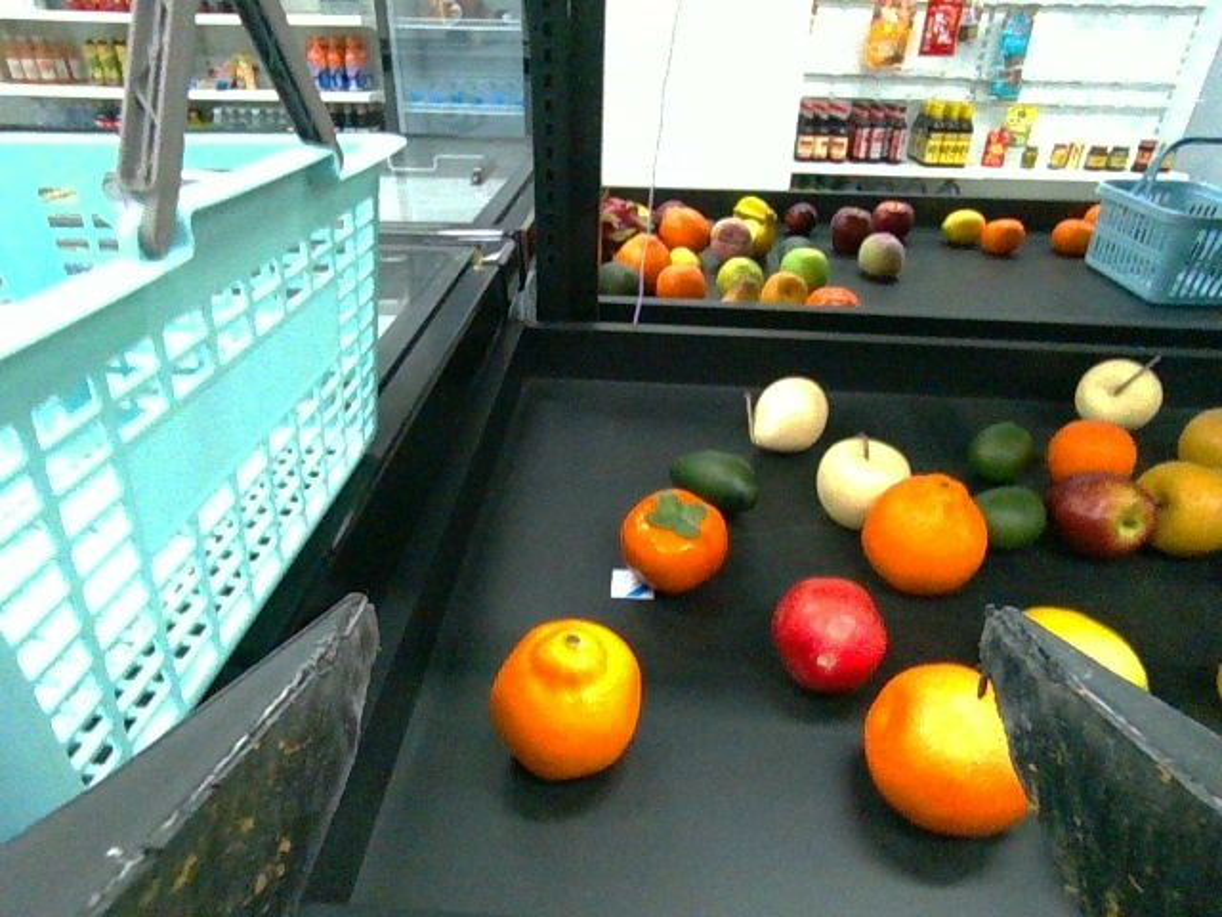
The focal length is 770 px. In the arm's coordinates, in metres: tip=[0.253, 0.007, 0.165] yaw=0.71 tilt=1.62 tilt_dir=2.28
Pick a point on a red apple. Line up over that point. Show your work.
Red apple: pixel (829, 631)
Spot straight below the gripper: below the picture
Gap right in the picture ≈ 0.149 m
Gap up in the picture ≈ 0.330 m
Picture right, in the arm's axes = (cos(yaw), sin(yaw)) = (cos(0.71), sin(0.71)) = (0.758, 0.652)
Picture up, in the arm's axes = (-sin(yaw), cos(yaw)) = (-0.652, 0.758)
Move = gap right * picture right + gap up * picture up = 0.149 * (0.758, 0.652) + 0.330 * (-0.652, 0.758) = (-0.102, 0.347) m
Target = tip + move = (0.253, 0.007) + (-0.102, 0.347) = (0.151, 0.354) m
Distance to move = sqrt((-0.102)^2 + 0.347^2) = 0.362 m
Lined up already (within 0.02 m)? 0.362 >= 0.02, so no
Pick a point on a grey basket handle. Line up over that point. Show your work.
Grey basket handle: pixel (159, 33)
Spot straight below the gripper: below the picture
Gap right in the picture ≈ -0.151 m
Gap up in the picture ≈ 0.193 m
Picture right, in the arm's axes = (cos(yaw), sin(yaw)) = (cos(0.71), sin(0.71)) = (0.758, 0.652)
Picture up, in the arm's axes = (-sin(yaw), cos(yaw)) = (-0.652, 0.758)
Move = gap right * picture right + gap up * picture up = -0.151 * (0.758, 0.652) + 0.193 * (-0.652, 0.758) = (-0.240, 0.048) m
Target = tip + move = (0.253, 0.007) + (-0.240, 0.048) = (0.013, 0.055) m
Distance to move = sqrt((-0.240)^2 + 0.048^2) = 0.245 m
Lined up already (within 0.02 m)? 0.245 >= 0.02, so no
